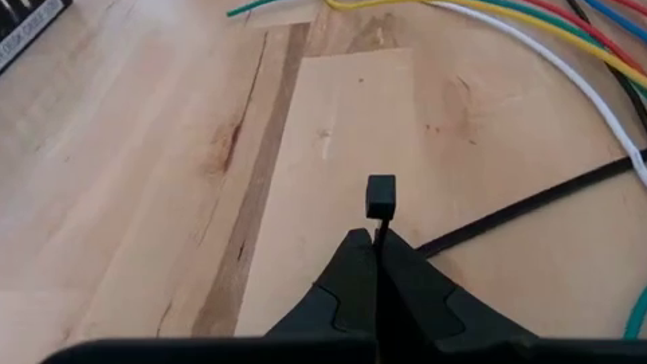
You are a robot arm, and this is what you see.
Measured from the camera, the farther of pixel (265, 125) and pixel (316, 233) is pixel (265, 125).
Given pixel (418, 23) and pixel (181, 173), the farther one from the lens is pixel (418, 23).
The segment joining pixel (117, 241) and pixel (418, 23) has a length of 14.8 cm.
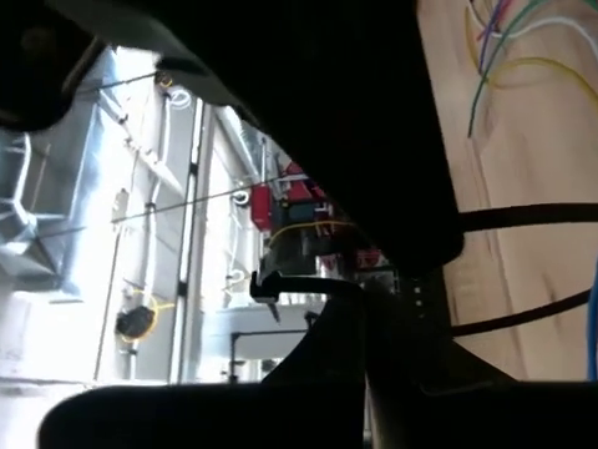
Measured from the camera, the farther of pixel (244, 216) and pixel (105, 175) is pixel (244, 216).
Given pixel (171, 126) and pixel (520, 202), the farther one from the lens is pixel (171, 126).
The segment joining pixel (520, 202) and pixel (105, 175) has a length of 325.1 cm.
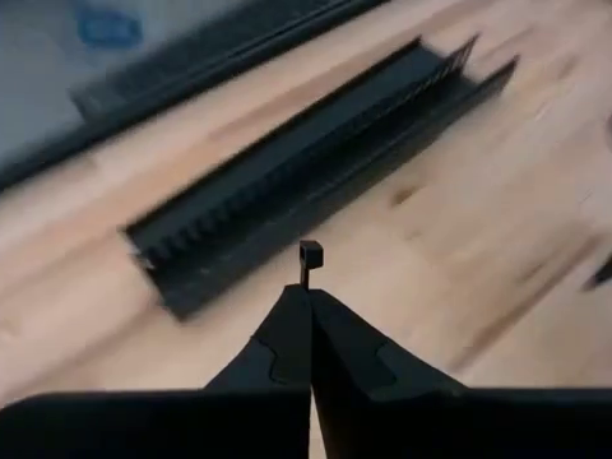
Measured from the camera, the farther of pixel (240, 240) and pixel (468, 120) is pixel (468, 120).
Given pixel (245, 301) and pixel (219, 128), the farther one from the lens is pixel (219, 128).
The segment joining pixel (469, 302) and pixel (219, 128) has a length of 27.9 cm.
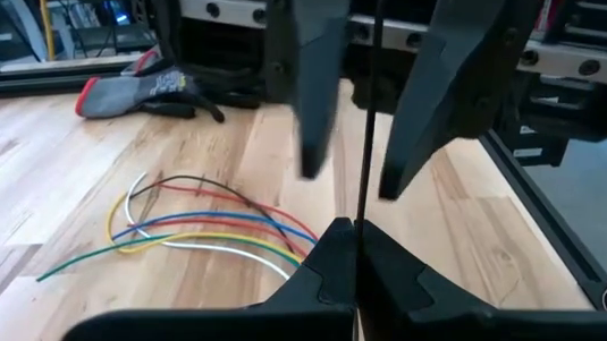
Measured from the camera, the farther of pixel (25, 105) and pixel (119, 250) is pixel (25, 105).
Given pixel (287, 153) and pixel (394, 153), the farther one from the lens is pixel (287, 153).
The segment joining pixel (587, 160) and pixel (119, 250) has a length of 173.1 cm.
